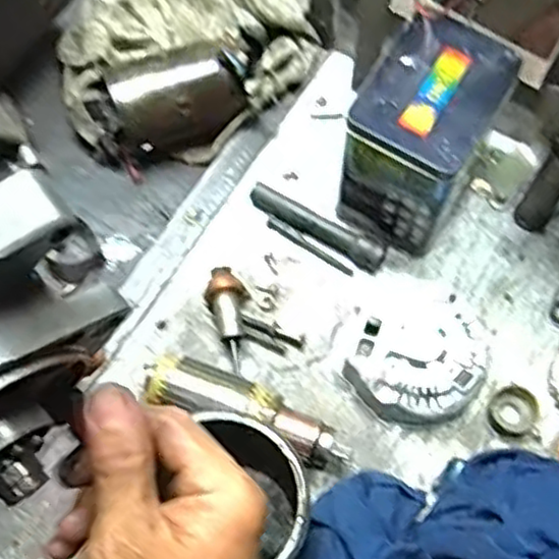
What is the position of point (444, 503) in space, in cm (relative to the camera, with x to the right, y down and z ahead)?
(12.0, 16.3, 48.9)

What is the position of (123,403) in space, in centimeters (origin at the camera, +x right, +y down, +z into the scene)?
(-6.1, 5.0, 27.6)

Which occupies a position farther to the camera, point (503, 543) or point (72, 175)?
point (72, 175)

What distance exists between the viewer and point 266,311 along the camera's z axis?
0.595m

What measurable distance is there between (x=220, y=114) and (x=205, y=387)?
0.279 metres

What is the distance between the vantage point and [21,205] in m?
0.219

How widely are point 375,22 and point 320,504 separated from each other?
0.393 m

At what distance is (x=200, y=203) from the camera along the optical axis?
0.646 m

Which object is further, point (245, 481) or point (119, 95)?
point (119, 95)

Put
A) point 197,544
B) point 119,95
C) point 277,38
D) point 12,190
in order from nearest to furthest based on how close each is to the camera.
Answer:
point 12,190, point 197,544, point 119,95, point 277,38

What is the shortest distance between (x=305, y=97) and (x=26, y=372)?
1.689 ft

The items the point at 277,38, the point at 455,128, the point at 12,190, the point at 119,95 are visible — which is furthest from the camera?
the point at 277,38

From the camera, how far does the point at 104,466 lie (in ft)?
0.878

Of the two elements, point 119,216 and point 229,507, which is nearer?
point 229,507

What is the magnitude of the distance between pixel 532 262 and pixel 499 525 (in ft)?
0.823

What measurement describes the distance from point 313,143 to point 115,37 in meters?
0.200

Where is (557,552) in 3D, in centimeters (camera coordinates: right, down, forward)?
(18.6, 18.2, 44.2)

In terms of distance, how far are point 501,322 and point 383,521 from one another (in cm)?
22.1

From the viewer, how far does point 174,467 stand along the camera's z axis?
0.922ft

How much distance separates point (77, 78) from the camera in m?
0.676

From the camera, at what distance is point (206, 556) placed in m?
0.255

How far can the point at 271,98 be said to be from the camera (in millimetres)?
685

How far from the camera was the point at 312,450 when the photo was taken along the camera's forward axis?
506 millimetres
